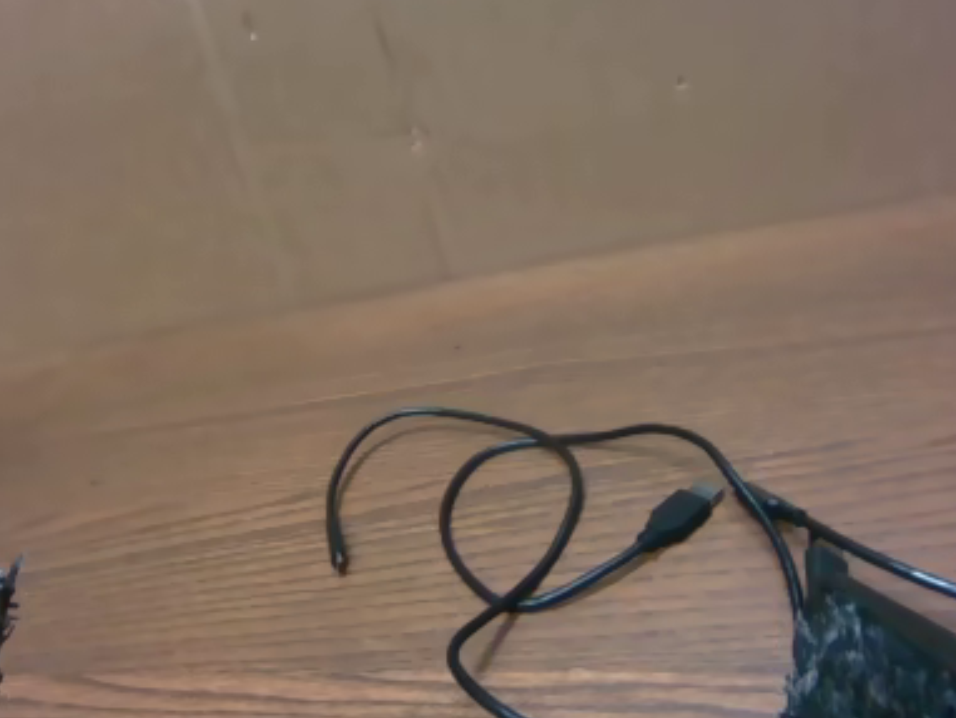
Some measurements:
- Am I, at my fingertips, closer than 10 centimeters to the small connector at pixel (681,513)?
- no
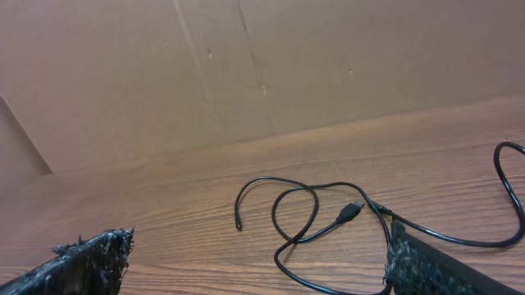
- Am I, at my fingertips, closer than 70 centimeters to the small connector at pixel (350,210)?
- yes
